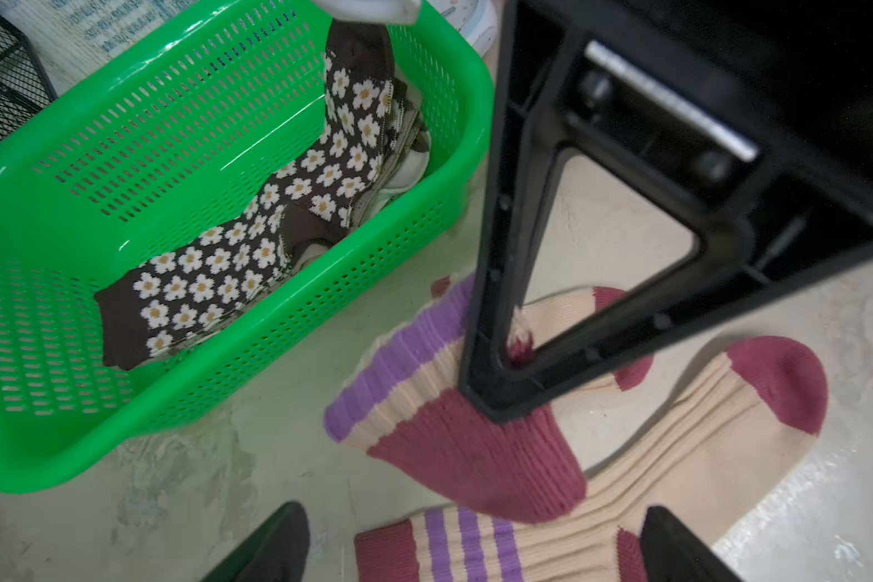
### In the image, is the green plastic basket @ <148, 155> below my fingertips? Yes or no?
No.

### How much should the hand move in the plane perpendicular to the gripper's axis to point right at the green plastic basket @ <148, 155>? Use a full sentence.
To center the green plastic basket on the tool axis, the gripper moves 29.0 cm left and 5.7 cm up.

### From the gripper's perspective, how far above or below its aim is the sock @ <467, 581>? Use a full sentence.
The vertical component of the sock @ <467, 581>'s offset from the gripper axis, in the wrist image, is 16.0 cm down.

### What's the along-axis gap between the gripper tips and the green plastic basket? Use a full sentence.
Moving straight along its axis, the tool tip reaches the level of the green plastic basket after 28.2 cm.

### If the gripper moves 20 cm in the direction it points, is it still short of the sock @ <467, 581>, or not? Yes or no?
No.

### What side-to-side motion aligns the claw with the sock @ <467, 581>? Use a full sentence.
I need to move sideways to line up with the sock @ <467, 581>, and the move is 1.2 cm left.

